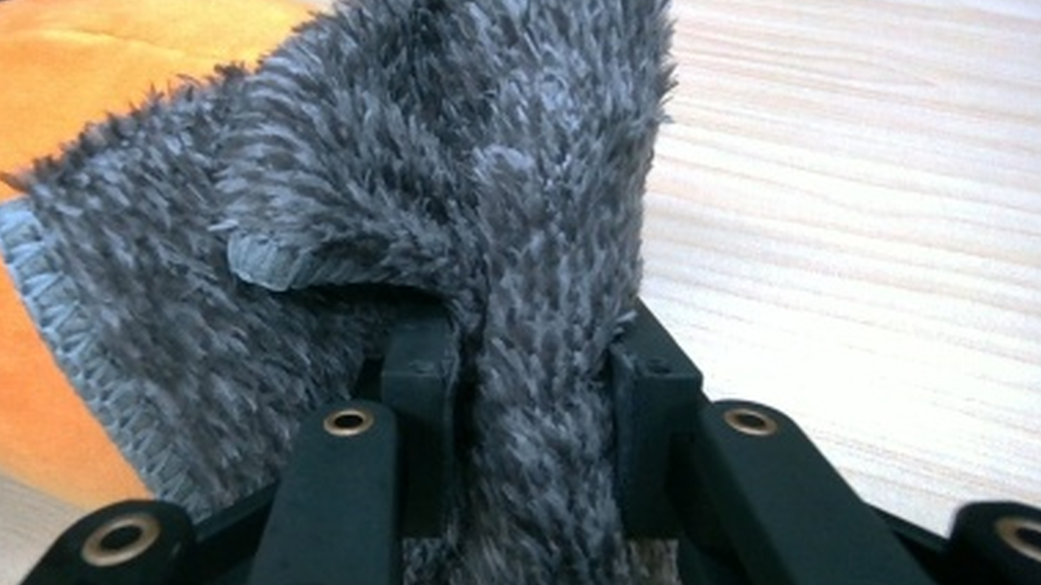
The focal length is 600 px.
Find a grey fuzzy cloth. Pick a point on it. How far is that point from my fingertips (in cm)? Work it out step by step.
Where the fingertips would meet: pixel (509, 334), depth ~ 11.2 cm
Grey fuzzy cloth: pixel (421, 155), depth ~ 9.0 cm
Forward = object depth - fingertip depth = 9.0 - 11.2 = -2.2 cm
Right of the fingertips ~ -1.5 cm
Down from the fingertips ~ -2.9 cm
Total distance = sqrt(forward**2 + right**2 + down**2) = sqrt((-2.2)**2 + (-1.5)**2 + (-2.9)**2) = 3.9 cm
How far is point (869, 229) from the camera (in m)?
0.20
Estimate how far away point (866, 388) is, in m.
0.17
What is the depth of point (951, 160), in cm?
20.9
